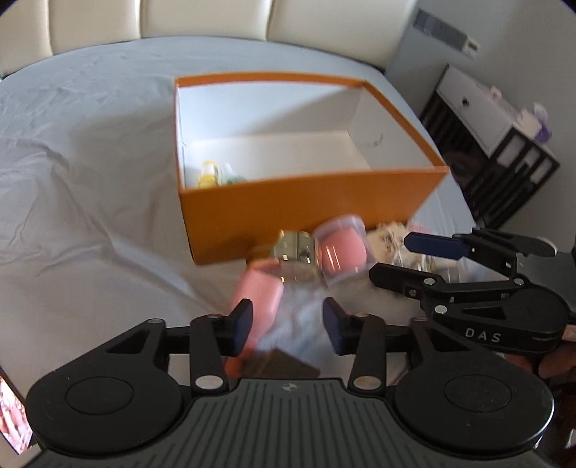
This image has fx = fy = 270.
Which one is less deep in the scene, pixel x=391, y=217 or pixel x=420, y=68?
Pixel x=391, y=217.
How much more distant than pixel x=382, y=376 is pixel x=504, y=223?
87.0 cm.
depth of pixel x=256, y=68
58.9 cm.
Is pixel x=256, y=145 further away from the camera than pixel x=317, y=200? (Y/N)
Y.
